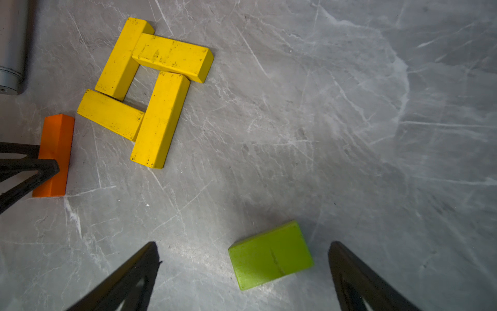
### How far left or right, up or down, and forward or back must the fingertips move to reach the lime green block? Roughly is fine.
right by 22 millimeters, down by 34 millimeters, forward by 22 millimeters

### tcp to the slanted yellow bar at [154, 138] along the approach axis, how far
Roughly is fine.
94 millimeters

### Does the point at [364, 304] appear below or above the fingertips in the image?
below

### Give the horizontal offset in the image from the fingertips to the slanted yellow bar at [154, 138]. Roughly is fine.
left by 88 millimeters

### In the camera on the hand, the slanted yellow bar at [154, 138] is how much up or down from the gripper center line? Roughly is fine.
up by 23 millimeters

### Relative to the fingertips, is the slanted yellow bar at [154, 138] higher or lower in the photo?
higher

